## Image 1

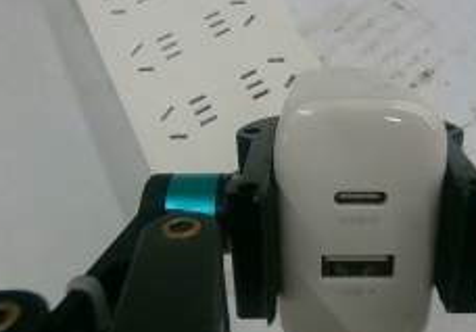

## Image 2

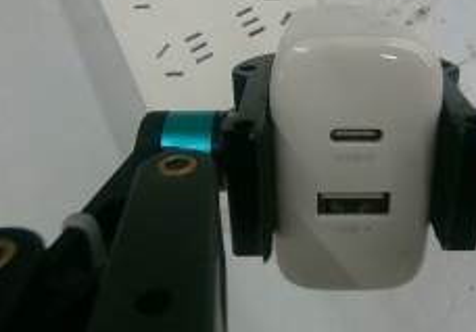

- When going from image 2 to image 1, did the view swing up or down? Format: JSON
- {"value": "up"}
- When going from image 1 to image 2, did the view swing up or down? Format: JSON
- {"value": "down"}
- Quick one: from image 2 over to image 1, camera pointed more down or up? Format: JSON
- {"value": "up"}
